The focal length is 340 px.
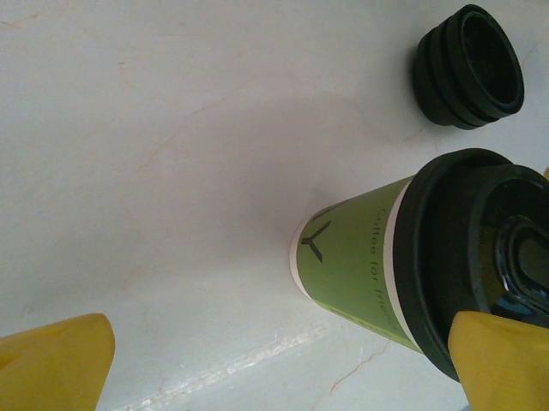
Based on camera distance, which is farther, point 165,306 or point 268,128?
point 268,128

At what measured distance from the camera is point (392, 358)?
23.7 cm

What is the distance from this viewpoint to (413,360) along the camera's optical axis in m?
0.25

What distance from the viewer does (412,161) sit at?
26.9 cm

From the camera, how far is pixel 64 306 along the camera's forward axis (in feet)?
0.51

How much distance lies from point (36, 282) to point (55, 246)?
0.059ft

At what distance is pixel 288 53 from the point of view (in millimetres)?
229

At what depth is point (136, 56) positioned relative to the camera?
18.5cm

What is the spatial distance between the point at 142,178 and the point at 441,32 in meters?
0.24

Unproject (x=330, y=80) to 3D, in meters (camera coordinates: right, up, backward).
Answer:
(0.040, 0.090, -0.243)

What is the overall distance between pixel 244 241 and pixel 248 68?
0.11 meters

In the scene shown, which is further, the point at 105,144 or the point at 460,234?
the point at 105,144

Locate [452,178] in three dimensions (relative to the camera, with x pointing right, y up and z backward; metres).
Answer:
(0.060, 0.009, -0.114)

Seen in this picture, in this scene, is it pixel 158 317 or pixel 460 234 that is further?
pixel 158 317

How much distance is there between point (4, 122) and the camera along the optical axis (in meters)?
0.15

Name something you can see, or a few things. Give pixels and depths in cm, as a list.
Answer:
- green-sided paper cup (360,258): 13.1 cm

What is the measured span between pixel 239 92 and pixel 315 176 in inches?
2.86

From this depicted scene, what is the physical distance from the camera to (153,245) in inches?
6.97
